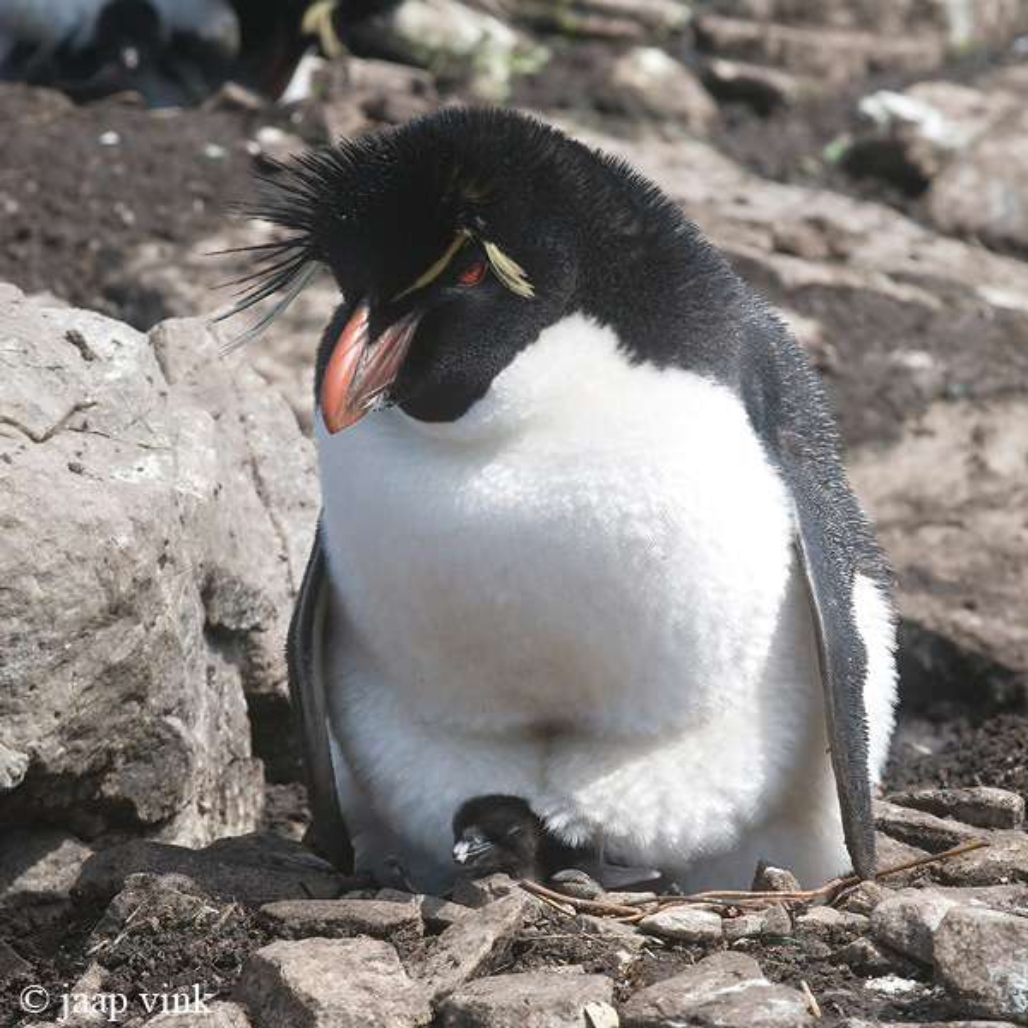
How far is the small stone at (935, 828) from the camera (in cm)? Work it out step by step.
Edges: (874, 807), (986, 838)
Actual size ≈ 26.2 cm
Size in the image = √((986 - 874)² + (838 - 807)²) = 116 px
Focal length ≈ 2960 px
Depth = focal length × actual size / size in the image = 2960 × 26.2 / 116 = 668.6 cm
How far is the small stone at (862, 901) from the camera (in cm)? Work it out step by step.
Edges: (834, 905), (896, 893)
Actual size ≈ 12.3 cm
Size in the image = √((896 - 834)² + (905 - 893)²) = 63 px
Depth = focal length × actual size / size in the image = 2960 × 12.3 / 63 = 577.9 cm
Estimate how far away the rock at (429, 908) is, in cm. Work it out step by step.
Edges: (376, 894), (464, 917)
Actual size ≈ 16.8 cm
Size in the image = √((464 - 376)² + (917 - 894)²) = 91 px
Depth = focal length × actual size / size in the image = 2960 × 16.8 / 91 = 546.5 cm
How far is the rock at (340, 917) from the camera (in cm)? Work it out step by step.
Edges: (258, 919), (422, 919)
Actual size ≈ 29.3 cm
Size in the image = 422 - 258 = 164 px
Depth = focal length × actual size / size in the image = 2960 × 29.3 / 164 = 528.8 cm
